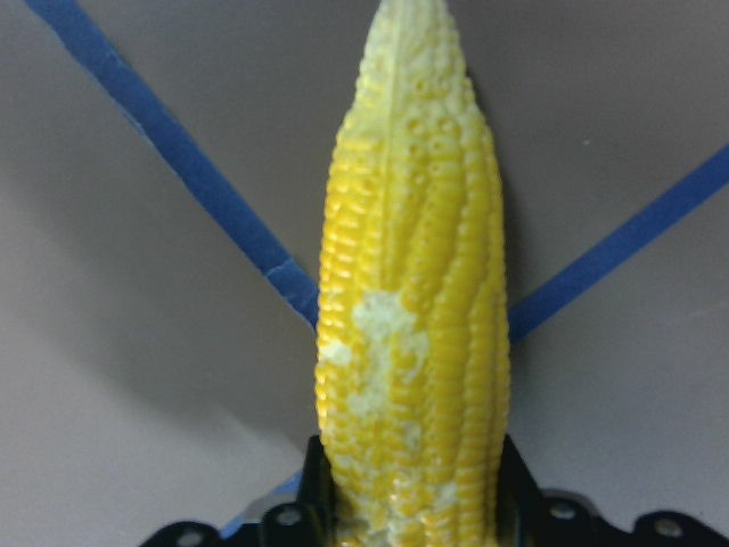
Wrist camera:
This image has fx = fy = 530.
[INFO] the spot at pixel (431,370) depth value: 115 millimetres
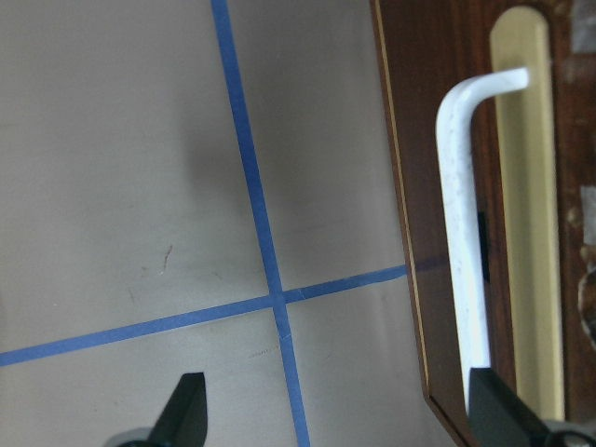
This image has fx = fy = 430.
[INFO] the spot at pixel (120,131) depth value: 284 millimetres
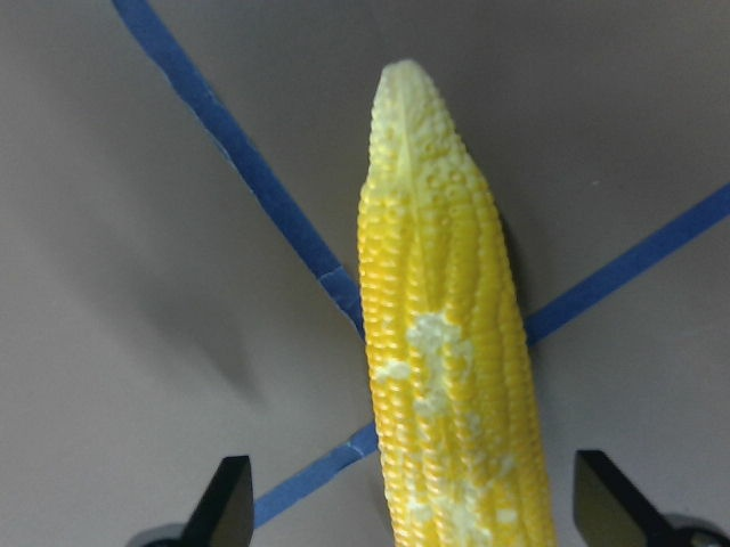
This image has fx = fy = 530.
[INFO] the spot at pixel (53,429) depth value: 196 millimetres
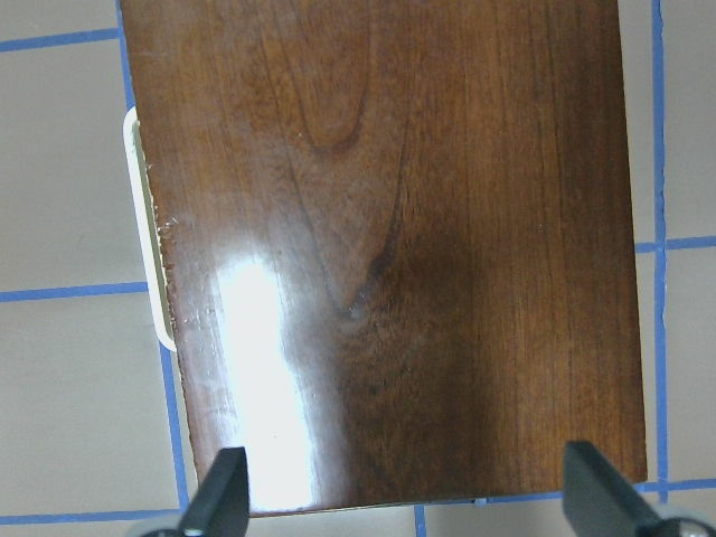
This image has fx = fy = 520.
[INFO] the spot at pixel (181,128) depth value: 272 millimetres
